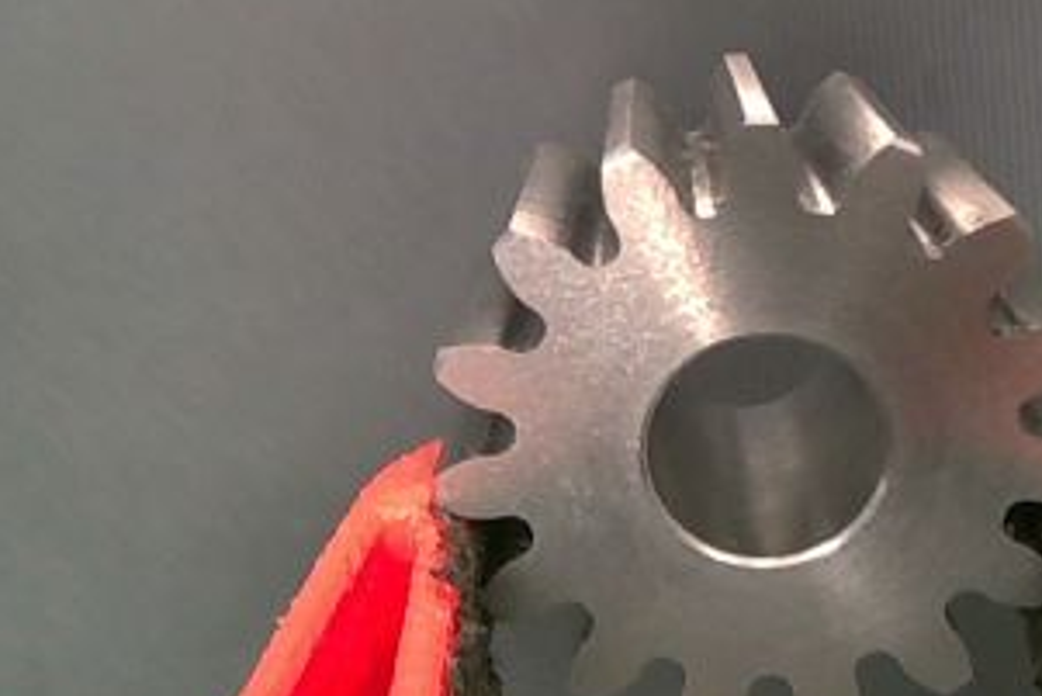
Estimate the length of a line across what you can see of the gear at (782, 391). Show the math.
Actual size ≈ 3.8 cm
Edge pixels: (654, 659), (907, 135)
Size in the image = √((907 - 654)² + (659 - 135)²) = 582 px
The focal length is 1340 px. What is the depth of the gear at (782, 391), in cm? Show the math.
Depth = focal length · actual size / size in the image = 1340 · 3.8 / 582 = 8.7 cm
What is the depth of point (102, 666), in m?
0.17
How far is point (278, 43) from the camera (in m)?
0.15
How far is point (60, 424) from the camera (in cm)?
16.4
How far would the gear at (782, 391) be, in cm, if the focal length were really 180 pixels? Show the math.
Depth = focal length · actual size / size in the image = 180 · 3.8 / 582 = 1.2 cm
